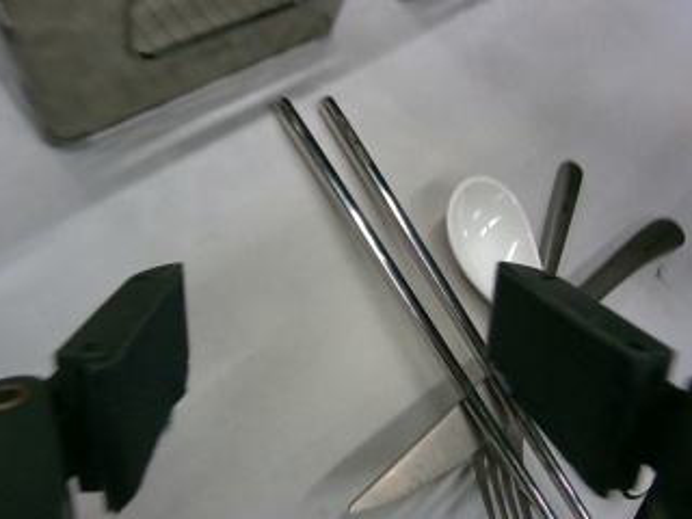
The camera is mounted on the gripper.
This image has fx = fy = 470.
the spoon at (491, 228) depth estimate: 8.4 in
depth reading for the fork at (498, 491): 7.0 in
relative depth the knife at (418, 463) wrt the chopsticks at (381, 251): -1.2 in
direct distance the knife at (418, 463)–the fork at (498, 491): 1.4 in
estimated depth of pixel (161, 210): 6.8 in
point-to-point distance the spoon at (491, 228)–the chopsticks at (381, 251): 2.1 in
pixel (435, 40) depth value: 10.5 in
